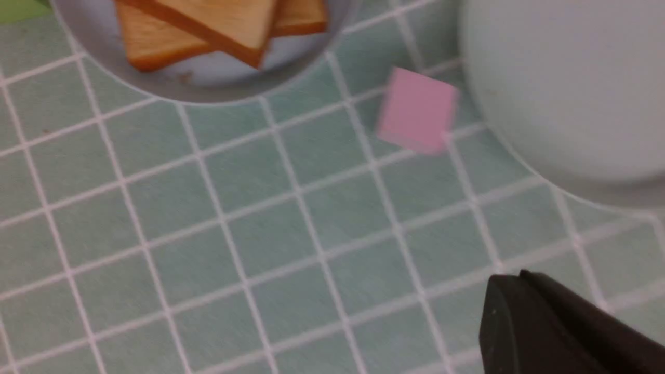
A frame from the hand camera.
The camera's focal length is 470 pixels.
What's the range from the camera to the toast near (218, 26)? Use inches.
9.8 in.
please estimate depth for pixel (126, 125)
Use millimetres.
285 mm.
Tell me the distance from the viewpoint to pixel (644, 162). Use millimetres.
275 mm.
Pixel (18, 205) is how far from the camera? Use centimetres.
28.2 cm.
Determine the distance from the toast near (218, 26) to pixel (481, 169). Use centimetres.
16.8 cm.
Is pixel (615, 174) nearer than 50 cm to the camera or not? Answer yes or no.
Yes.
